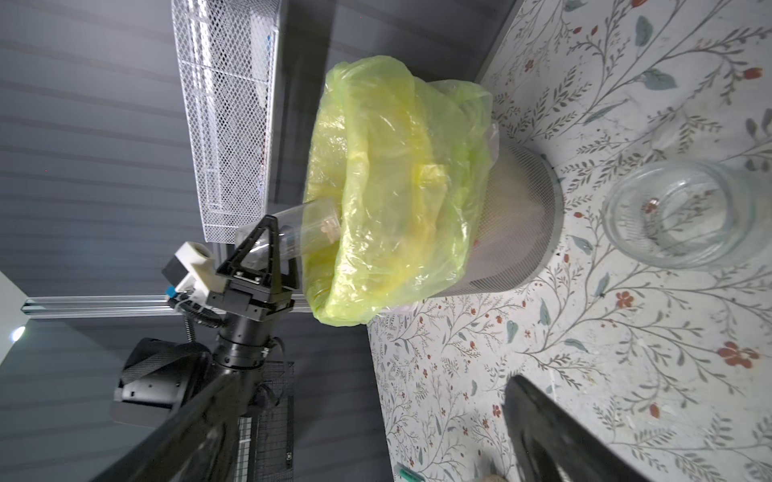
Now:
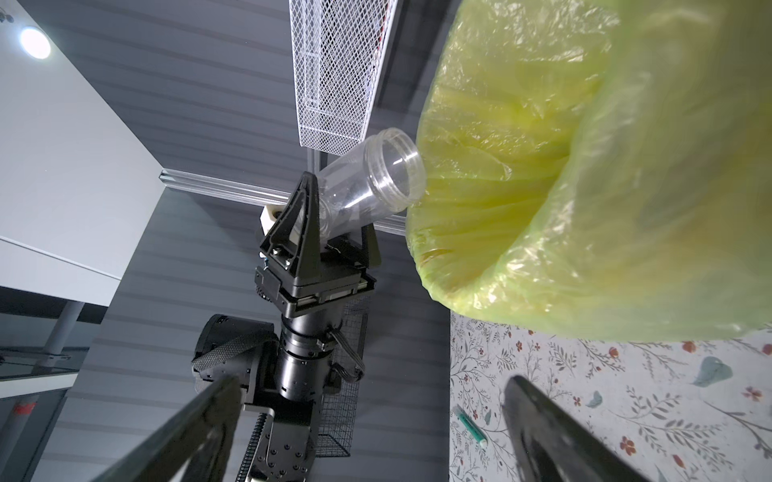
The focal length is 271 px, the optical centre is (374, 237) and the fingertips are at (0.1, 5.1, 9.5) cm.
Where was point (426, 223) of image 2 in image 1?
[316, 278]
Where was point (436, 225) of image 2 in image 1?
[324, 277]
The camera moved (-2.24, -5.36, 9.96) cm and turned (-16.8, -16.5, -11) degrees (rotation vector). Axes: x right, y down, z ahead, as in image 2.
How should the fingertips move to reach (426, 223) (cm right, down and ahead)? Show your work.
Same point in image 1: (316, 278)
Lens distortion: small, but non-square pixels can throw off triangulation
Depth by eye ≈ 29.6 cm
Right of the camera = (x - centre x) · depth / focal length = (426 - 374) · 29.6 / 271 = 5.7 cm
Down from the camera = (y - centre y) · depth / focal length = (223 - 237) · 29.6 / 271 = -1.5 cm
From the fingertips = (right, down, depth) - fingertips = (5.7, -1.5, 29.6) - (0.1, 5.1, 9.5) = (5.6, -6.6, 20.1) cm
Between the fingers? no
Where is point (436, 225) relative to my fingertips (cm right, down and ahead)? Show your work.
Same point in image 1: (324, 277)
Lens distortion: small
With the camera's turn undone = (324, 277) rotated by (16.8, 16.5, 11) degrees = (404, 194)
Shift in x = 404 - 436 = -32 px
Pixels from centre = 404 - 374 = 30 px
Depth = (focal length · move right - pixels from centre · move ahead) / shift = (271 · (-2.24) - 30 · 9.96) / (-32) = (-607.04 - 298.8) / (-32) = -905.84 / (-32) = 28.3 cm
Right of the camera ≈ 6.5 cm
Down from the camera ≈ -1.1 cm
From the fingertips = (right, down, depth) - fingertips = (6.5, -1.1, 28.3) - (0.1, 5.1, 9.5) = (6.4, -6.2, 18.8) cm
Between the fingers? no
